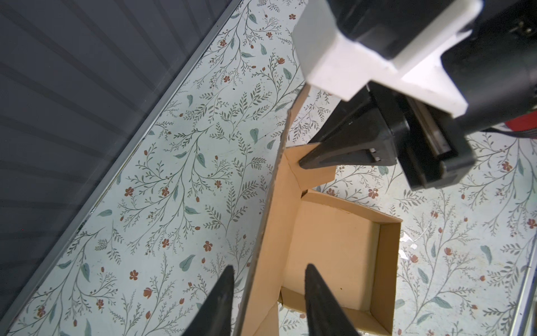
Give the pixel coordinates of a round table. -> round table not found
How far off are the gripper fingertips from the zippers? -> not in this picture
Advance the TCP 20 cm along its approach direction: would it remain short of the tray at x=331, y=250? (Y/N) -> N
